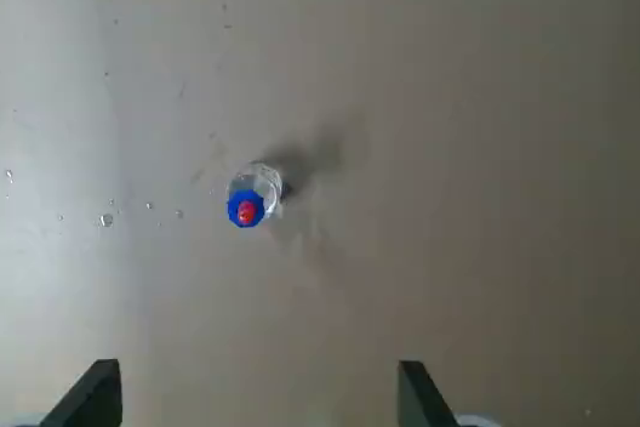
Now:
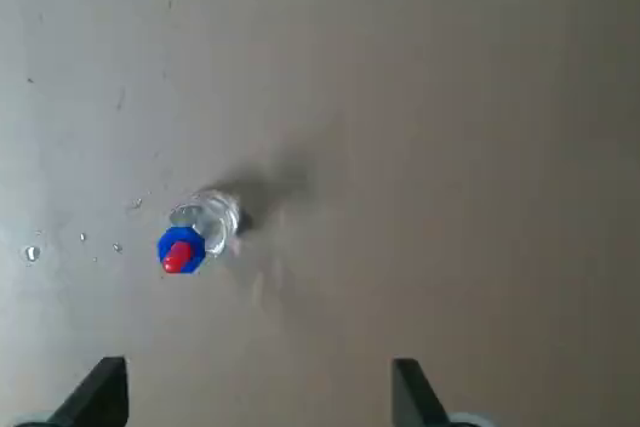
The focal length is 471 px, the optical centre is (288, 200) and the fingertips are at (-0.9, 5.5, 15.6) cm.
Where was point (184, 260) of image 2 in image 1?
[251, 215]
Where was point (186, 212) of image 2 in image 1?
[245, 179]
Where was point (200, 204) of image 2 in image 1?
[254, 173]
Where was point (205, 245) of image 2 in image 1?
[264, 205]
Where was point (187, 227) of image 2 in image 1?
[250, 190]
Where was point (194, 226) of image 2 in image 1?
[254, 189]
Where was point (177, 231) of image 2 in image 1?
[243, 192]
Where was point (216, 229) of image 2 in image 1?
[269, 193]
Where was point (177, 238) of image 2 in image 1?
[244, 198]
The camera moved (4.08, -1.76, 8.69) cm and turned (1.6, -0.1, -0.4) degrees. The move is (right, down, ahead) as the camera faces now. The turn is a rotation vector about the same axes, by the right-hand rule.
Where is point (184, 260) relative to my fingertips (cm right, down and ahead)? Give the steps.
In image 1: (251, 215)
Lens distortion: small
Without the rotation = (251, 215) rotated by (-1.6, 0.1, 0.4) degrees = (252, 228)
Parallax in x = 252 - 184 = 68 px
Pixels from centre = 252 - 288 = -36 px
Depth = (focal length * move right - pixels from centre * move ahead) / parallax = (471 * 4.08 - (-36) * 8.69) / 68 = (1921.68 - (-312.84)) / 68 = 2234.52 / 68 = 32.9 cm
Right of the camera = (x - centre x) * depth / focal length = (184 - 288) * 32.9 / 471 = -7.3 cm
Down from the camera = (y - centre y) * depth / focal length = (260 - 200) * 32.9 / 471 = 4.2 cm
Offset = (right, down, depth) - fingertips = (-7.3, 4.2, 32.9) - (-0.9, 5.5, 15.6) = (-6.4, -1.3, 17.3) cm
Between the fingers? no
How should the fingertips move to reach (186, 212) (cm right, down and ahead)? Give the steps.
In image 1: (245, 179)
Lens distortion: small
Without the rotation = (245, 179) rotated by (-1.6, 0.1, 0.4) degrees = (246, 192)
Parallax in x = 246 - 186 = 60 px
Pixels from centre = 246 - 288 = -42 px
Depth = (focal length * move right - pixels from centre * move ahead) / parallax = (471 * 4.08 - (-42) * 8.69) / 60 = (1921.68 - (-364.98)) / 60 = 2286.66 / 60 = 38.1 cm
Right of the camera = (x - centre x) * depth / focal length = (186 - 288) * 38.1 / 471 = -8.3 cm
Down from the camera = (y - centre y) * depth / focal length = (212 - 200) * 38.1 / 471 = 1.0 cm
Offset = (right, down, depth) - fingertips = (-8.3, 1.0, 38.1) - (-0.9, 5.5, 15.6) = (-7.4, -4.5, 22.5) cm
Between the fingers? no
